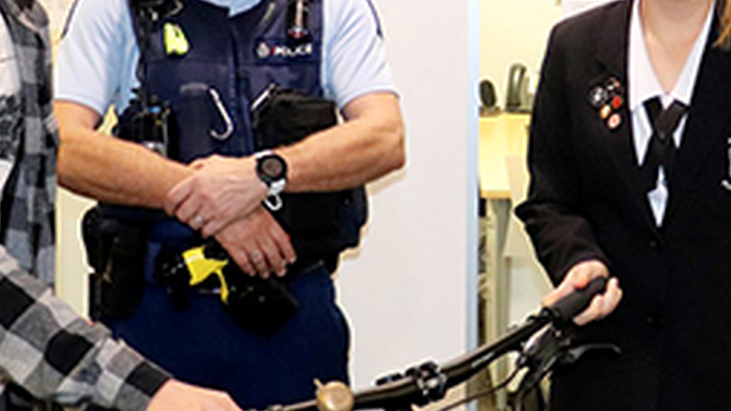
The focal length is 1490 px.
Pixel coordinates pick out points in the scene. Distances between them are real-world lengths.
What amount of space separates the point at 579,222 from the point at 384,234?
3.72 ft

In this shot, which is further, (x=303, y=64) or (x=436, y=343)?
(x=436, y=343)

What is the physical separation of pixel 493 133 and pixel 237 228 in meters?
1.01

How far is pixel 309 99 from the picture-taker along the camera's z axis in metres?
2.50

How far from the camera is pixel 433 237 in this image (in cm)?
323

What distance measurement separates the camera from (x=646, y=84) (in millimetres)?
2119

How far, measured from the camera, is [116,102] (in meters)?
2.60

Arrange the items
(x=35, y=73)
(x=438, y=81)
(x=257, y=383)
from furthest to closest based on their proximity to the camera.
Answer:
(x=438, y=81)
(x=257, y=383)
(x=35, y=73)

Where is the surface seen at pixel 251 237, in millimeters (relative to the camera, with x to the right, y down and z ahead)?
(-179, 50, 2409)

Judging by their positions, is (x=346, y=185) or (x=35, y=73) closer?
(x=35, y=73)

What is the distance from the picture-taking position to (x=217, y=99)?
2505 millimetres

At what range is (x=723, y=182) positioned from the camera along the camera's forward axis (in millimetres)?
2052

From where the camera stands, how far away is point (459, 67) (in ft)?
10.4

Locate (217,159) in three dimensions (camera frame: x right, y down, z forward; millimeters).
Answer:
(-236, -75, 2427)

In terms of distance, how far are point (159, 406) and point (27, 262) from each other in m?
0.55

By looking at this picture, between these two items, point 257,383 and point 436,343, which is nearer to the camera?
point 257,383

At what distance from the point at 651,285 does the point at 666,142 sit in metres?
0.20

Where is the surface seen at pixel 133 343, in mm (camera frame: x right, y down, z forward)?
(-376, 225, 2500)

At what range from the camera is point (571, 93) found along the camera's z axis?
2.17 metres

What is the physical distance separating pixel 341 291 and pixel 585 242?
1.24 meters

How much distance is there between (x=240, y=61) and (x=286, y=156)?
206 millimetres

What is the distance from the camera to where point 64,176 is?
2.45m

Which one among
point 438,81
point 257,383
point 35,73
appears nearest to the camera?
point 35,73
